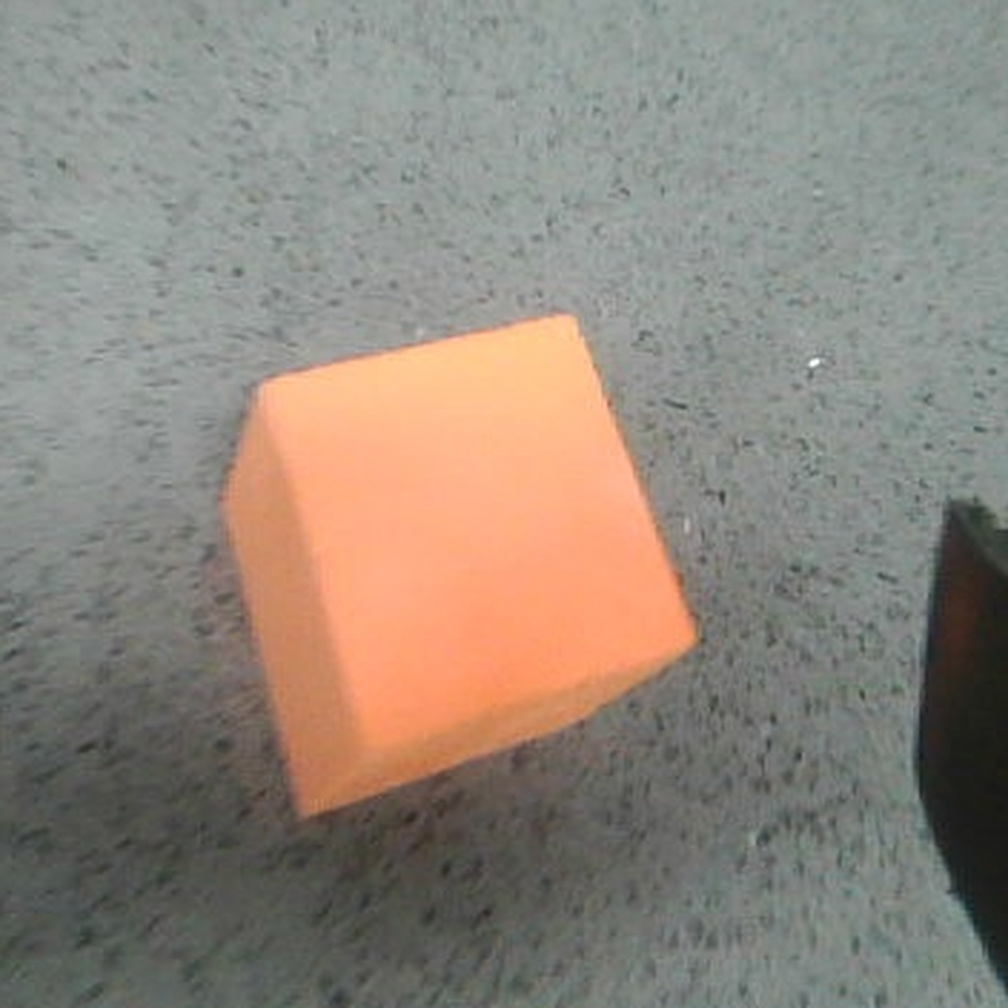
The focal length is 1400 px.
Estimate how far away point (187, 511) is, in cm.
27.8
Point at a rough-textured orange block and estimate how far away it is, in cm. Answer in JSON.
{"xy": [442, 528], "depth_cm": 22.6}
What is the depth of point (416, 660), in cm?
21.5
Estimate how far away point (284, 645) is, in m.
0.246
